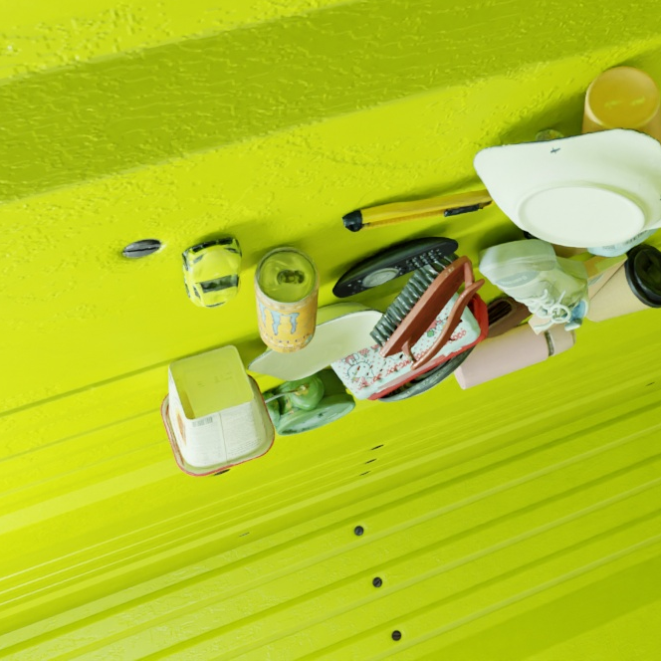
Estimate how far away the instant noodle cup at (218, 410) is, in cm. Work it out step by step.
Edges: (192, 355), (230, 468)
Physical size across the line of sight ≈ 13.4 cm
Apparent size = √((230 - 192)² + (468 - 355)²) = 119 px
Focal length ≈ 910 px
Depth = focal length × physical size / apparent size = 910 × 13.4 / 119 = 102.5 cm
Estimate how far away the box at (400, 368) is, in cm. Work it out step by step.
Edges: (348, 390), (484, 313)
Physical size across the line of sight ≈ 19.7 cm
Apparent size = √((484 - 348)² + (390 - 313)²) = 156 px
Depth = focal length × physical size / apparent size = 910 × 19.7 / 156 = 114.9 cm
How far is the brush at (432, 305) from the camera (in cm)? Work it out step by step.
Edges: (469, 259), (383, 357)
Physical size across the line of sight ≈ 14.2 cm
Apparent size = √((469 - 383)² + (357 - 259)²) = 130 px
Depth = focal length × physical size / apparent size = 910 × 14.2 / 130 = 99.4 cm
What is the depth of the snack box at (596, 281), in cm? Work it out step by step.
Edges: (528, 323), (624, 256)
Physical size across the line of sight ≈ 16.1 cm
Apparent size = √((624 - 528)² + (323 - 256)²) = 117 px
Depth = focal length × physical size / apparent size = 910 × 16.1 / 117 = 125.2 cm
